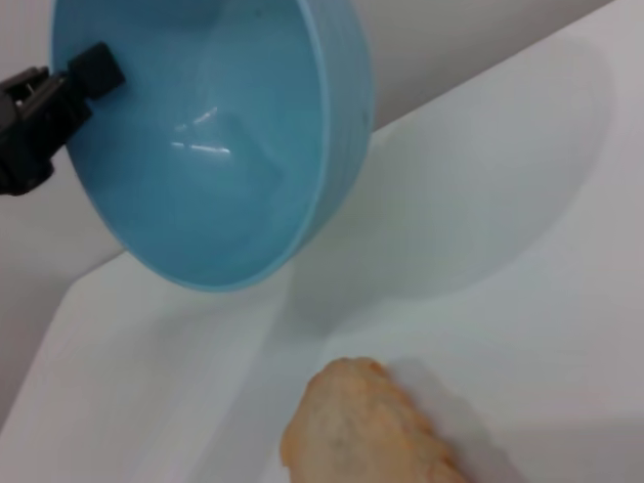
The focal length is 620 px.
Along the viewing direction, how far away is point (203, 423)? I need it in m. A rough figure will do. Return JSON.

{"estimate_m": 0.43}

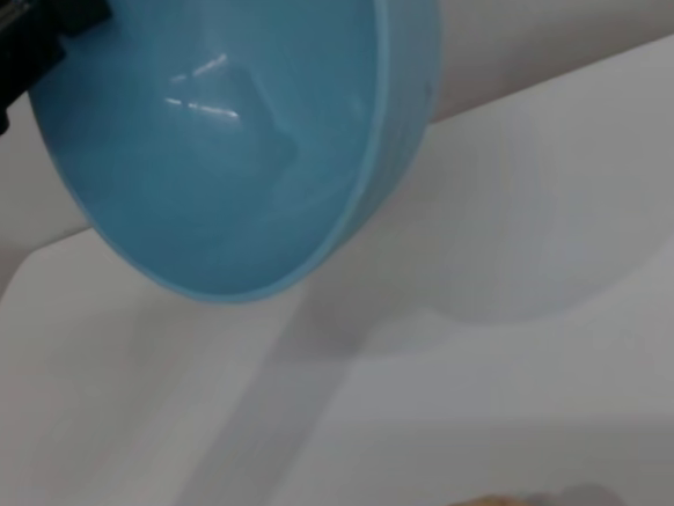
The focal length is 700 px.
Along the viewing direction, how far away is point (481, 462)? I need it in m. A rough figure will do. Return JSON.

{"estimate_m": 0.29}

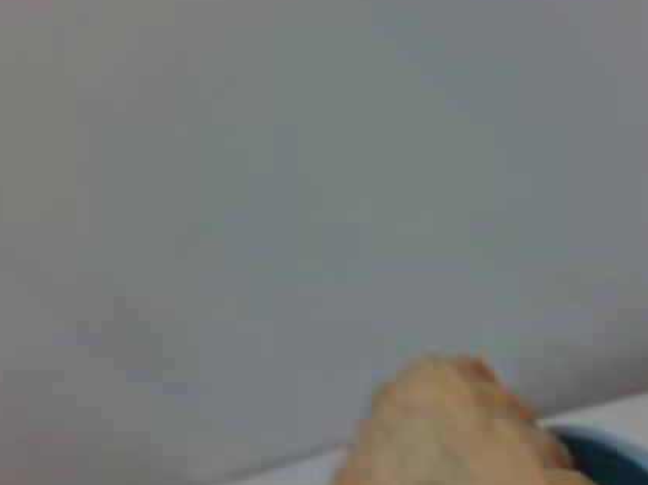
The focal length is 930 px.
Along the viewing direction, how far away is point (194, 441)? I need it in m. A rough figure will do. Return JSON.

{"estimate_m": 0.69}

